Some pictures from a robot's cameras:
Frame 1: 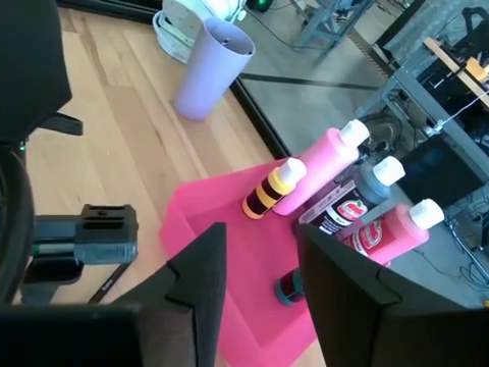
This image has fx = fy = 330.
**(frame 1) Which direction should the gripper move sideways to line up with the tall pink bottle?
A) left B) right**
B

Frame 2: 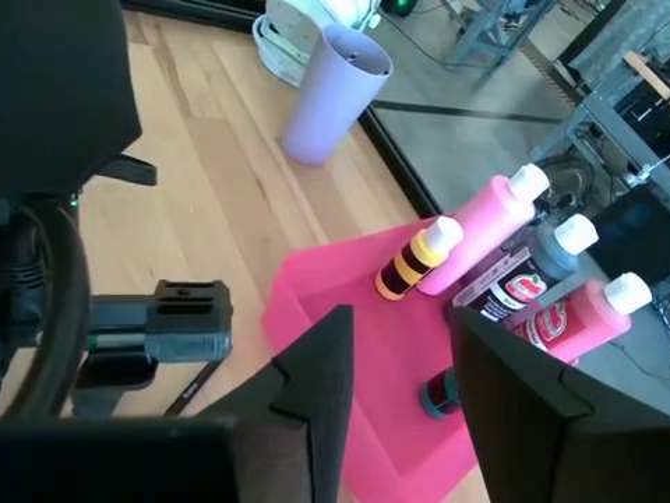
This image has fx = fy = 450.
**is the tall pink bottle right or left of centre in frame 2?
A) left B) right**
B

